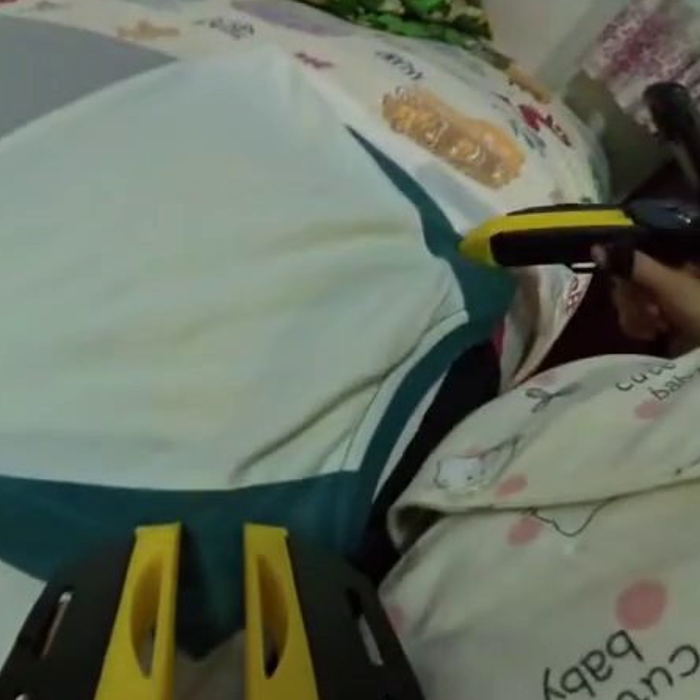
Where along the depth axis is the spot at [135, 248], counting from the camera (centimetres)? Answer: 31.1 cm.
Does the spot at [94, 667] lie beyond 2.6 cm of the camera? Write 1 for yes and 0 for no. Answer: 1
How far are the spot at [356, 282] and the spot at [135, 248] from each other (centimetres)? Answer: 17.7 cm.
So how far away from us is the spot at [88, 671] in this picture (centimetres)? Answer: 5.1 cm.
